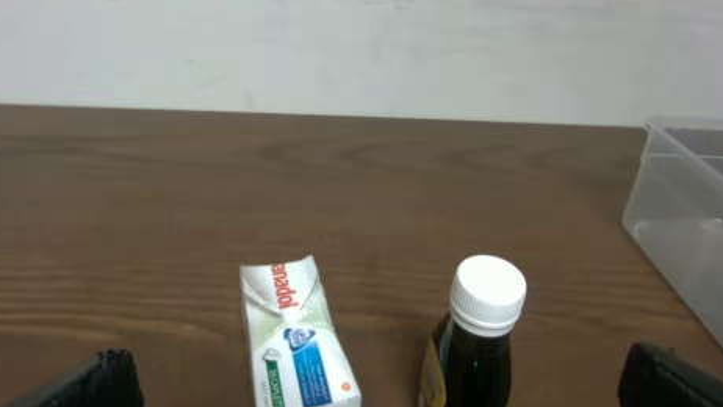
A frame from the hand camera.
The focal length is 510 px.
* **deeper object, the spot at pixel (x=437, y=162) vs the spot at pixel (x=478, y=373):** The spot at pixel (x=437, y=162)
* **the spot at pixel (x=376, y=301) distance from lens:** 35.3 cm
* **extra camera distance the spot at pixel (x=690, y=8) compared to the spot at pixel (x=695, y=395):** 49.3 cm
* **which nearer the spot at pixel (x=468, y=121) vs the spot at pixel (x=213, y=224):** The spot at pixel (x=213, y=224)
